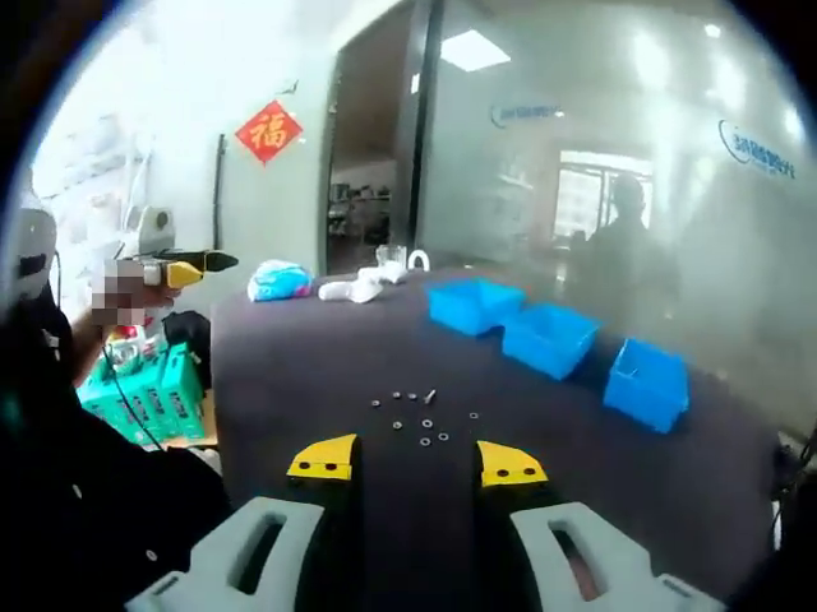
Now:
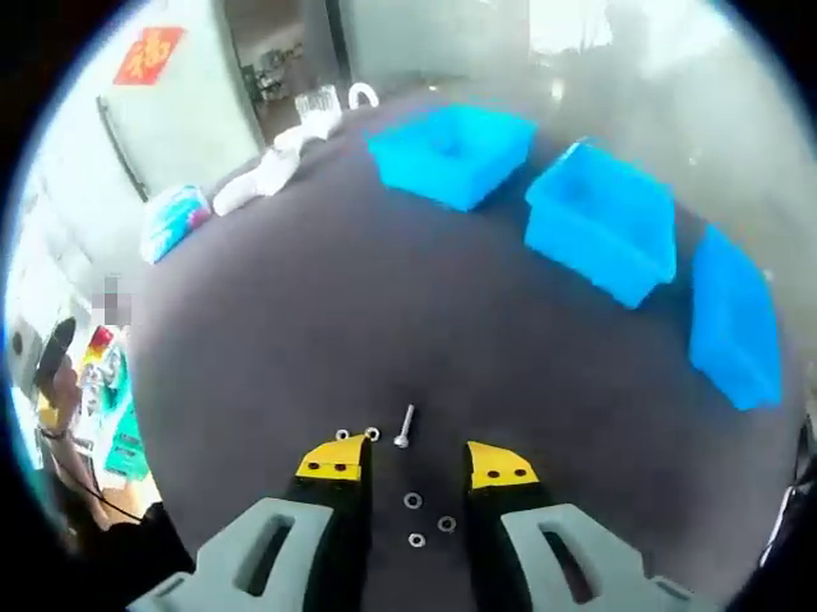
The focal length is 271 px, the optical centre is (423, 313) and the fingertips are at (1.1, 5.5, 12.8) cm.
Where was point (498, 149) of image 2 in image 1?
[499, 305]
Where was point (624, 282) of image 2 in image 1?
[556, 365]
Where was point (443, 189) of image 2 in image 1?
[463, 322]
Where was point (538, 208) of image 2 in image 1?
[508, 328]
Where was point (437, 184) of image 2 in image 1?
[461, 319]
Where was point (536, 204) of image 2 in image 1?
[507, 326]
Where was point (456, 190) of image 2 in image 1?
[470, 324]
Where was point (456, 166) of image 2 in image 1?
[473, 308]
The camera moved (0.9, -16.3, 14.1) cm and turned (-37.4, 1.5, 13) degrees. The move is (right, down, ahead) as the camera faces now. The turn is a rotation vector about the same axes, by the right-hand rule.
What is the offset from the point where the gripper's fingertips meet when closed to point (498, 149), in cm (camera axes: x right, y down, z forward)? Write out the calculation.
Match in image 1: (499, 305)
Lens distortion: too large to triangulate
Depth ~ 21.0 cm
Right of the camera ~ 7.0 cm
Down from the camera ~ -15.2 cm
From the fingertips = (right, down, depth) - fingertips = (7.0, -15.2, 21.0) - (1.1, 5.5, 12.8) = (5.9, -20.7, 8.2) cm
Would closing now pinch that exact spot? no
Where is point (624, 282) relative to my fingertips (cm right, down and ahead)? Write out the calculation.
Match in image 1: (556, 365)
Lens distortion: too large to triangulate
Depth ~ 15.7 cm
Right of the camera ~ 14.7 cm
Down from the camera ~ -2.3 cm
From the fingertips = (right, down, depth) - fingertips = (14.7, -2.3, 15.7) - (1.1, 5.5, 12.8) = (13.6, -7.8, 2.9) cm
Would closing now pinch that exact spot? no
